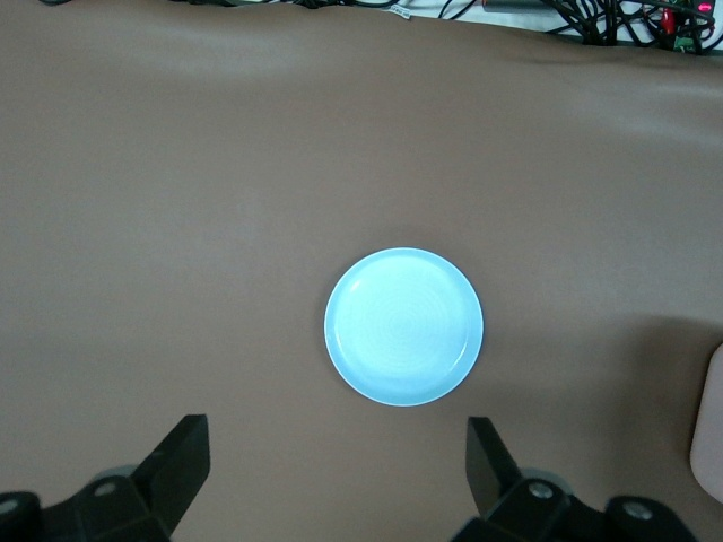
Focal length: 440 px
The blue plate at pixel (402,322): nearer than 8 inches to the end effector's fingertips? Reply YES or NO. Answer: NO
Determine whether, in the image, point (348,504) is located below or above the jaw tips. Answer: below
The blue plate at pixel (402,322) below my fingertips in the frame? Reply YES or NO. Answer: NO
